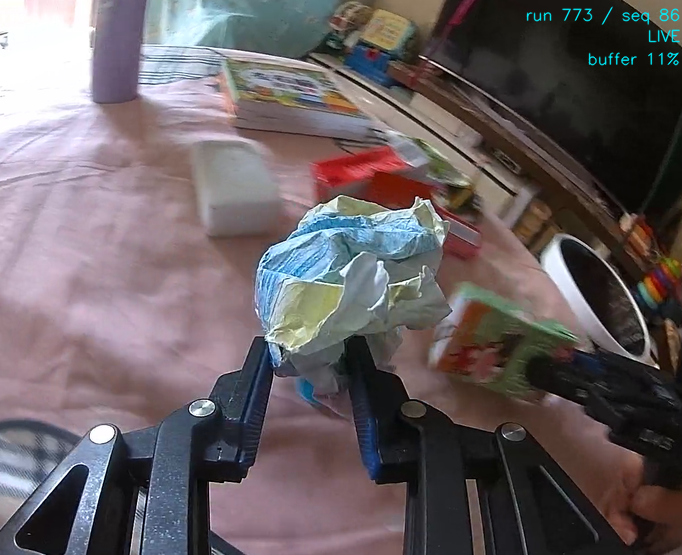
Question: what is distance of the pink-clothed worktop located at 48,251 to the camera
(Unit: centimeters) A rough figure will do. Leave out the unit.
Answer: 15

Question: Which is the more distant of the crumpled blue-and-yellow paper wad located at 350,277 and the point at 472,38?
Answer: point at 472,38

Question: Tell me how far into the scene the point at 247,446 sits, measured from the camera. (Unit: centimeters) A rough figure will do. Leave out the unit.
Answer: 7

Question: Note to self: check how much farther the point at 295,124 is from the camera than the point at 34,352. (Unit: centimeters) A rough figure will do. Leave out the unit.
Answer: 22

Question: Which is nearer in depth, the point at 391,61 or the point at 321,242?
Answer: point at 321,242

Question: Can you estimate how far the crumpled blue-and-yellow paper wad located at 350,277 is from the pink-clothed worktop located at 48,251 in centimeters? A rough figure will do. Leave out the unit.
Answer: 19

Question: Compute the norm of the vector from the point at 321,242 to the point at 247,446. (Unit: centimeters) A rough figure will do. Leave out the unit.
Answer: 6

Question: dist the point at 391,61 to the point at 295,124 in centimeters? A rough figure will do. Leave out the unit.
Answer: 119

